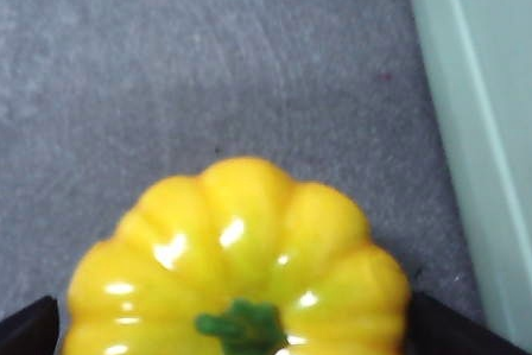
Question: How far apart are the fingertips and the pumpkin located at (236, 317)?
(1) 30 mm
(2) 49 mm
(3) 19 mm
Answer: 3

